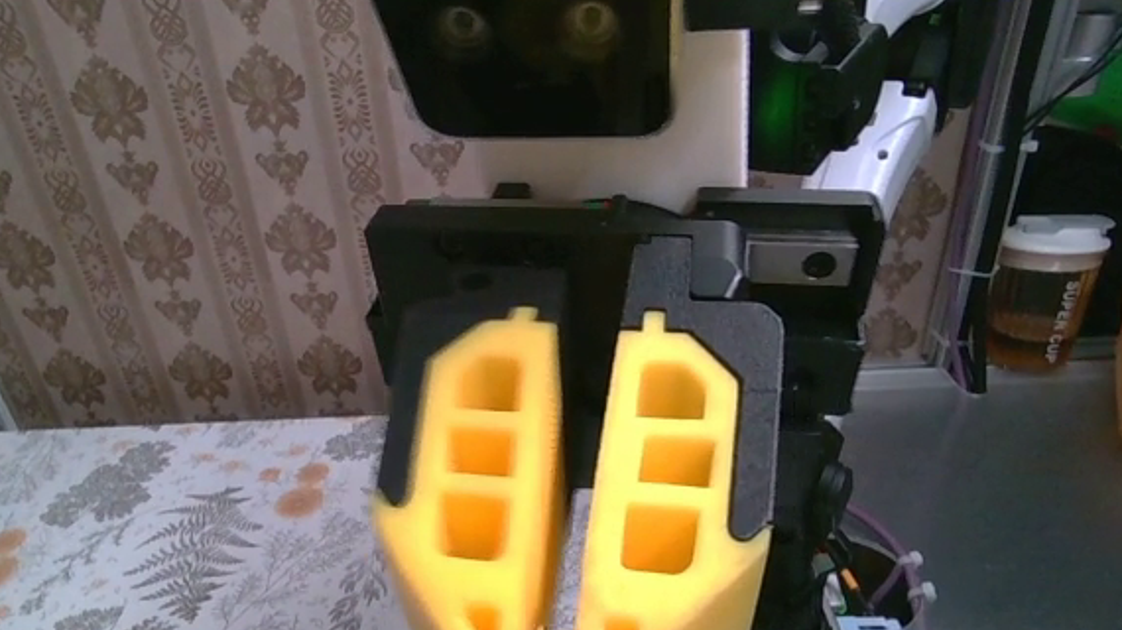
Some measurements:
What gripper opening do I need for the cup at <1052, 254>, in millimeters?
81 millimeters

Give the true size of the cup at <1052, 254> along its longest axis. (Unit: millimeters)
144 millimeters

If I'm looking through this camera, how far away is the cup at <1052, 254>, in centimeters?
67.1 centimeters

